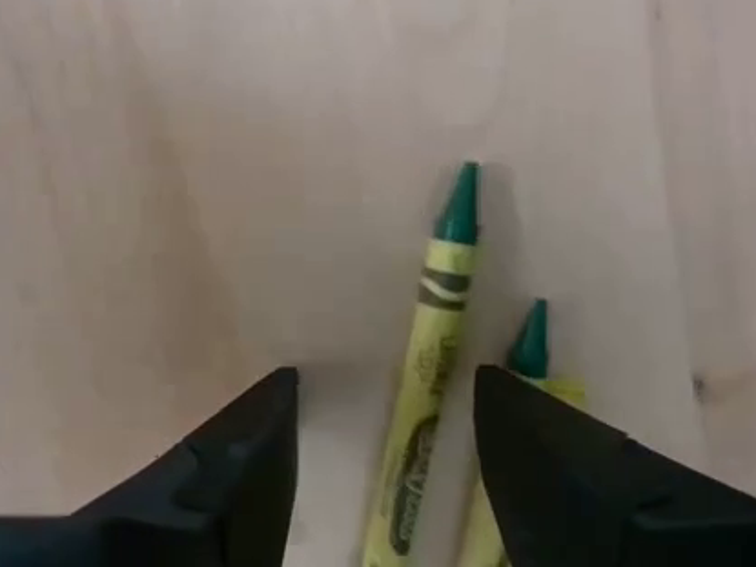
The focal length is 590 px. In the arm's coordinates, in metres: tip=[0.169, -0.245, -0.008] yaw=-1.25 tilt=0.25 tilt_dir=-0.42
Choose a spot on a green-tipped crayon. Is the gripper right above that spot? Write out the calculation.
Green-tipped crayon: at (429, 356)
Where the gripper would land: (391, 397)
Error right in the image ≈ 0.007 m
Error up in the image ≈ 0.008 m
Image right, in the arm's axes = (cos(yaw), sin(yaw)) = (cos(-1.25), sin(-1.25)) = (0.315, -0.949)
Image up, in the arm's axes = (-sin(yaw), cos(yaw)) = (0.949, 0.315)
Move = error right × image right + error up × image up = 0.007 × (0.315, -0.949) + 0.008 × (0.949, 0.315) = (0.010, -0.004) m
Goal = tip + move = (0.169, -0.245) + (0.010, -0.004) = (0.179, -0.249) m
Distance to move = √(0.010² + (-0.004)²) = 0.011 m
Lined up (within 0.02 m)? 0.011 < 0.02, so yes
